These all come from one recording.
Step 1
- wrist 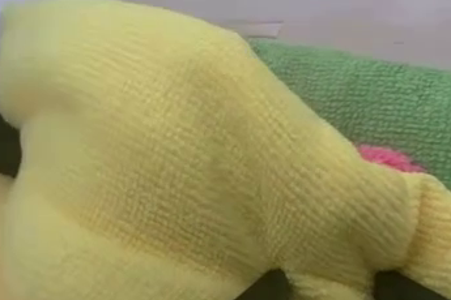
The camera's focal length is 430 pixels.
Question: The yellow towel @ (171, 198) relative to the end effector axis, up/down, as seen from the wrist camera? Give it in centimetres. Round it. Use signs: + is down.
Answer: -2

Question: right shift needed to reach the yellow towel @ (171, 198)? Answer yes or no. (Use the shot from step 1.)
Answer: no

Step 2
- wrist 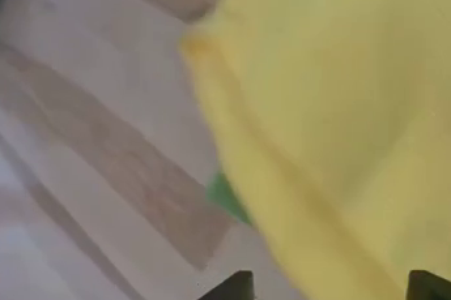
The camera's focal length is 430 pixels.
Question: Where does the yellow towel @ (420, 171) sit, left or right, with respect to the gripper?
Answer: right

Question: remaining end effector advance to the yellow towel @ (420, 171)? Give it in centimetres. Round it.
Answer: 7

